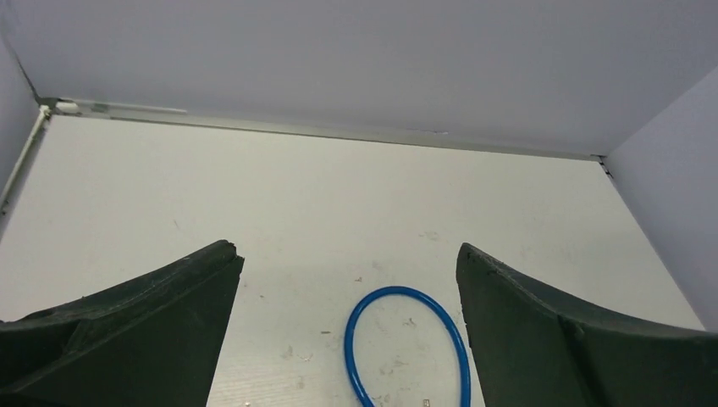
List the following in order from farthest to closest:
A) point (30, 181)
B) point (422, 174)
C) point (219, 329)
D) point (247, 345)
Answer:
point (422, 174) → point (30, 181) → point (247, 345) → point (219, 329)

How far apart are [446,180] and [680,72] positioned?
0.507m

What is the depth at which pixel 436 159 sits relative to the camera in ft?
2.395

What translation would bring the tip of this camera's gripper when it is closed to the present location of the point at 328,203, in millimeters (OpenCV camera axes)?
(-43, -24, 454)

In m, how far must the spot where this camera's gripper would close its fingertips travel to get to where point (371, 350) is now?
0.382

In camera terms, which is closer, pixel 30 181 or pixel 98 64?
pixel 30 181

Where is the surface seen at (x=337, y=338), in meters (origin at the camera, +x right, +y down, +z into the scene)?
(-0.026, 0.173, 0.485)

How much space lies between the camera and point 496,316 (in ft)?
0.339

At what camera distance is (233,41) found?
0.541m

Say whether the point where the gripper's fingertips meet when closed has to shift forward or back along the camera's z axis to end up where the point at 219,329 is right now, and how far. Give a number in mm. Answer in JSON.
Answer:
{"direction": "back", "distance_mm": 19}

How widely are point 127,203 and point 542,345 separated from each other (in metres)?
0.569

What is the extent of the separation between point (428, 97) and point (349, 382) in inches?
19.69

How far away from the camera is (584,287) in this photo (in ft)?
2.126

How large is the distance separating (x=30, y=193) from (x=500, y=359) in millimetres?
617

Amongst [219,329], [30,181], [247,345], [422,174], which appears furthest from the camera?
[422,174]

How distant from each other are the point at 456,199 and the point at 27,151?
27.05 inches

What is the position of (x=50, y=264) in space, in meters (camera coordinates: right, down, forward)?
(-0.376, 0.069, 0.444)

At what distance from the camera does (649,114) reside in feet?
2.653

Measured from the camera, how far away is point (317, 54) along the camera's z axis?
578mm

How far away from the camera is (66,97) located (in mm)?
587

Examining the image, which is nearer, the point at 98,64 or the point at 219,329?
the point at 219,329

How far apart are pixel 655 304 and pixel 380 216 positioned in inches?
21.31

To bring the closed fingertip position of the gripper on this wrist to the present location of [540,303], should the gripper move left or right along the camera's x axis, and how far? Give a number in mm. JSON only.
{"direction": "right", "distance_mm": 47}

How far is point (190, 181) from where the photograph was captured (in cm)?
56.0

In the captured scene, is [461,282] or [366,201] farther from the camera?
[366,201]

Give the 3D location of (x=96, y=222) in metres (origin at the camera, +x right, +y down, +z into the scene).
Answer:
(-0.349, 0.019, 0.486)

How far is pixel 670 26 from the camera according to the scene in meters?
0.615
